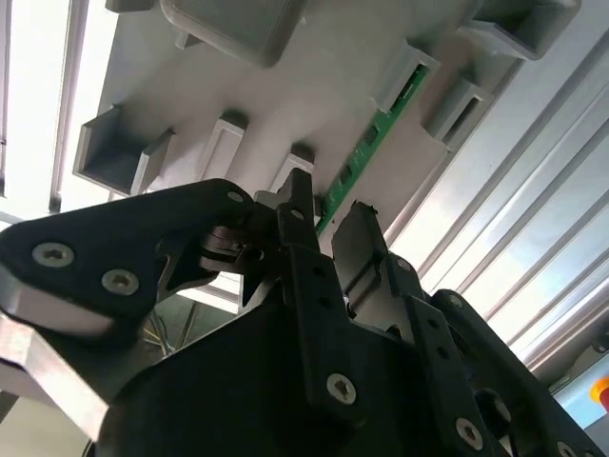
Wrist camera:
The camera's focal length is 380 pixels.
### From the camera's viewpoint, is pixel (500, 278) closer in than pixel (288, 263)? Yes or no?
no

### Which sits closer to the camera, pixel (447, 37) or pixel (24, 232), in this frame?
pixel (24, 232)

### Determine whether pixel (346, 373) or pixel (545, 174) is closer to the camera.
pixel (346, 373)

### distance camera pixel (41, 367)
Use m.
0.067 m

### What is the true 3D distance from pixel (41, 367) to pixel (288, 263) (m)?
0.053 m

